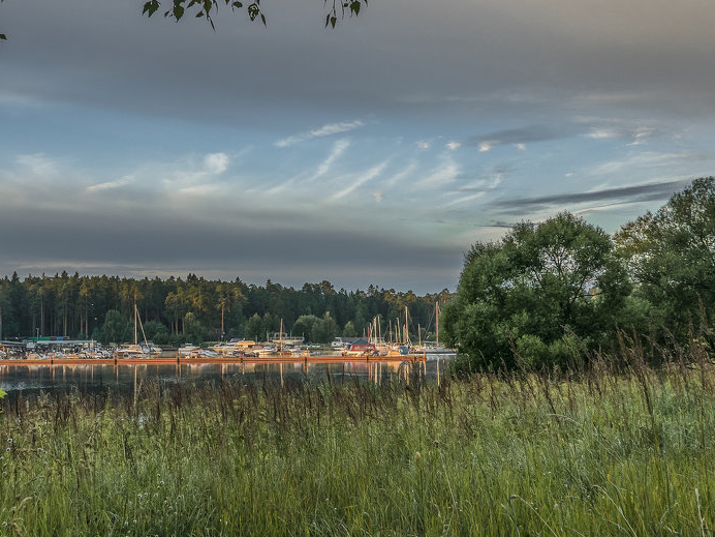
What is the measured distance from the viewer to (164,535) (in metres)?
4.42

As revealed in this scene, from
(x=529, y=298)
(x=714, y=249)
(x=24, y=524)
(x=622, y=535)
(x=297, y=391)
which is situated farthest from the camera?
(x=714, y=249)

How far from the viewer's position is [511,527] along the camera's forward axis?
3.80 meters

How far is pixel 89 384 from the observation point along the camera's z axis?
40.5 meters

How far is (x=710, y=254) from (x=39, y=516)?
36.5 metres

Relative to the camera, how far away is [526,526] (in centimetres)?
384

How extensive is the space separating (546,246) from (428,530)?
28381 mm

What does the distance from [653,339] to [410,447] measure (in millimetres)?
2149

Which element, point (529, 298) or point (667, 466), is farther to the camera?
point (529, 298)

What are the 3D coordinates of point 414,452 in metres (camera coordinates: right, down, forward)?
(0.41, 1.39, 5.34)

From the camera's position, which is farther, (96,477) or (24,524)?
(96,477)

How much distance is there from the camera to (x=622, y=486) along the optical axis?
4.02 metres

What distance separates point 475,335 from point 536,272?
394 cm

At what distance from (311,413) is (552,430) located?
2.70 m

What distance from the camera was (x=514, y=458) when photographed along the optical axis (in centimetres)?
510

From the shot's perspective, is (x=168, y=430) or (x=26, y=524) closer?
(x=26, y=524)

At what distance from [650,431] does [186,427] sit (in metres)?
4.68

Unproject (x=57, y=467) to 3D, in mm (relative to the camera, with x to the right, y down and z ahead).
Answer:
(-2563, 1697, 5660)

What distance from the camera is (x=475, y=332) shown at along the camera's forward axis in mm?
29574

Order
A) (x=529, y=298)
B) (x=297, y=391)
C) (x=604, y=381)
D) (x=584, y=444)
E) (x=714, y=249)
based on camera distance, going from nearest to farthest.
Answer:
(x=584, y=444), (x=604, y=381), (x=297, y=391), (x=529, y=298), (x=714, y=249)

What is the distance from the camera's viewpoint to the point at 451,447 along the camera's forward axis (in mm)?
5668

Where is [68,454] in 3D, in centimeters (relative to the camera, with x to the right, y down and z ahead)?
(-246, 159, 565)

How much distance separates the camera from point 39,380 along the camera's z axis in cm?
5006
